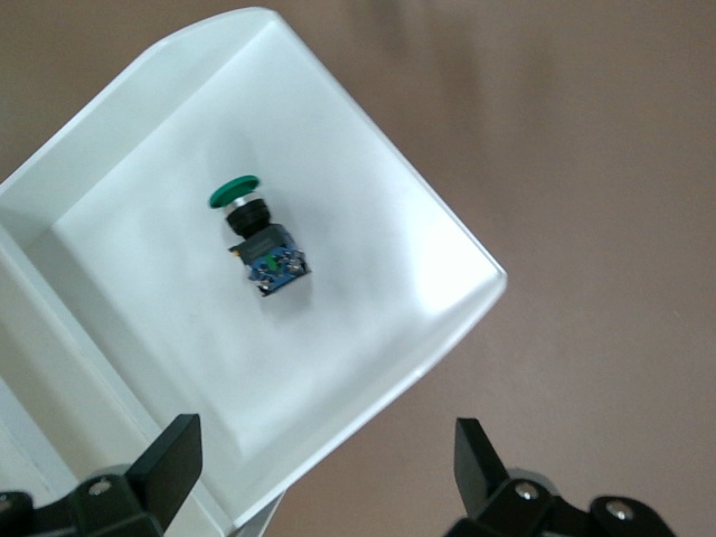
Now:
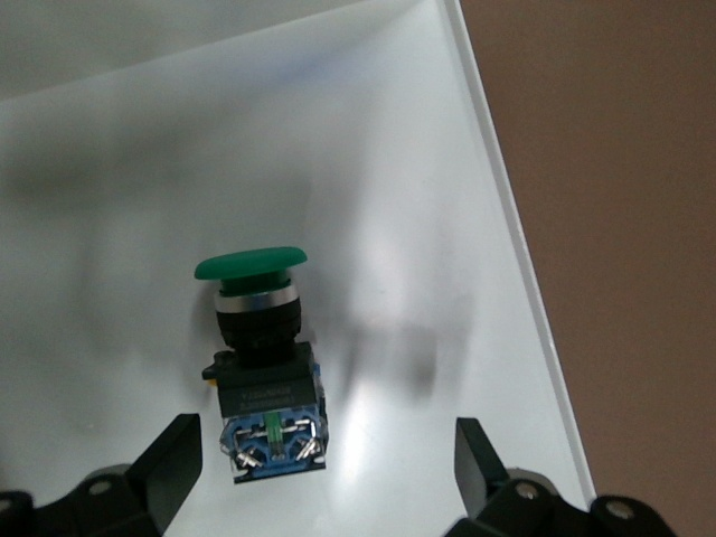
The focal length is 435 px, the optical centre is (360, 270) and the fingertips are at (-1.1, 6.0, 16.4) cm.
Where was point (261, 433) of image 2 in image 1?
[266, 268]
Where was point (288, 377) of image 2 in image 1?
[266, 234]
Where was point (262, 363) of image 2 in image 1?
[254, 233]
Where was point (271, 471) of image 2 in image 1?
[277, 284]
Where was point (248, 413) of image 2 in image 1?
[255, 259]
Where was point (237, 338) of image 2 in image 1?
[238, 224]
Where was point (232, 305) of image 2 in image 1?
[228, 210]
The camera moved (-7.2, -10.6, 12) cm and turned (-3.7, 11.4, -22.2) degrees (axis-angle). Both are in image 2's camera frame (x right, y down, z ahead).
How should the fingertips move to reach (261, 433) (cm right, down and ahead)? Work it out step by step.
Same point in image 1: (266, 268)
Lens distortion: small
Corrected for the turn = (266, 268) rotated by (3.7, -11.4, 22.2) degrees = (186, 184)
Parallax in y = 184 - 433 = -249 px
Pixels from centre = 184 - 270 = -86 px
Depth = (focal length × move down - pixels from centre × move ahead) / parallax = (435 × (-10.6) - (-86) × 12) / (-249) = (-4611 - (-1032)) / (-249) = -3579 / (-249) = 14.4 cm
Right of the camera = (x - centre x) × depth / focal length = (261 - 360) × 14.4 / 435 = -3.3 cm
Down from the camera = (y - centre y) × depth / focal length = (433 - 270) × 14.4 / 435 = 5.4 cm
From the fingertips = (right, down, depth) - fingertips = (-3.3, 5.4, 14.4) - (-1.1, 6.0, 16.4) = (-2.2, -0.6, -2.0) cm
Between the fingers? maybe
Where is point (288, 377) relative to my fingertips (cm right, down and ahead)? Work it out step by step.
Same point in image 1: (266, 234)
Lens distortion: small
Corrected for the turn = (266, 234) rotated by (3.7, -11.4, 22.2) degrees = (199, 150)
Parallax in y = 150 - 377 = -227 px
Pixels from centre = 150 - 270 = -120 px
Depth = (focal length × move down - pixels from centre × move ahead) / parallax = (435 × (-10.6) - (-120) × 12) / (-227) = (-4611 - (-1440)) / (-227) = -3171 / (-227) = 14.0 cm
Right of the camera = (x - centre x) × depth / focal length = (288 - 360) × 14.0 / 435 = -2.3 cm
Down from the camera = (y - centre y) × depth / focal length = (377 - 270) × 14.0 / 435 = 3.4 cm
From the fingertips = (right, down, depth) - fingertips = (-2.3, 3.4, 14.0) - (-1.1, 6.0, 16.4) = (-1.2, -2.6, -2.4) cm
Between the fingers? no
